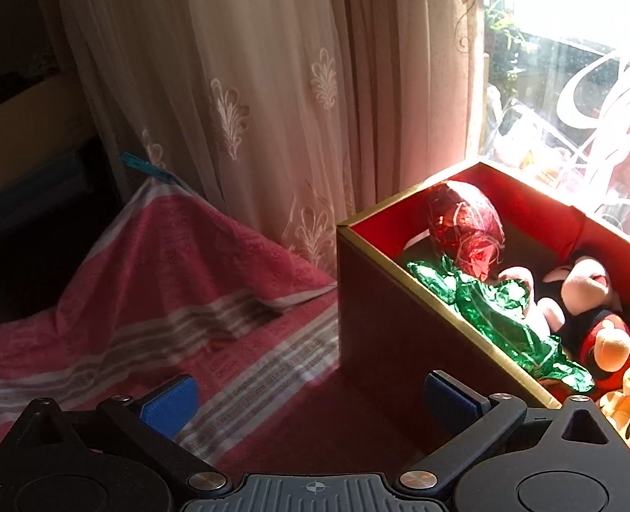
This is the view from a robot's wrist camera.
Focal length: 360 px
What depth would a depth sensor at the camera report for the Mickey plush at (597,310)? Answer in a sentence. The range from the camera to the Mickey plush at (597,310) is 29.3 cm.
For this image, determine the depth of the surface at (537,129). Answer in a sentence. The camera's distance to the surface at (537,129) comes out to 67.4 cm.
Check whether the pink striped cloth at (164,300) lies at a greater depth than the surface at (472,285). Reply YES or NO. YES
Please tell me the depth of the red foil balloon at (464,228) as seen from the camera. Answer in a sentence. The camera is separated from the red foil balloon at (464,228) by 33.3 cm.
